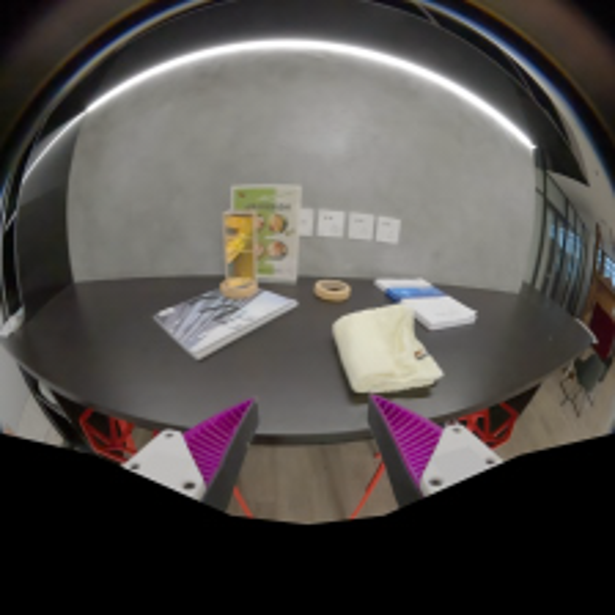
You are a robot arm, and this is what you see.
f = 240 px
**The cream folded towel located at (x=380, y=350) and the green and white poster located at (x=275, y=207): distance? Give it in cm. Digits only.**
51.5

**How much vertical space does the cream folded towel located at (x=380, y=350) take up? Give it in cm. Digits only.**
7.5

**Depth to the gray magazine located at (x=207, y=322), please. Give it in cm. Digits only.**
50.6

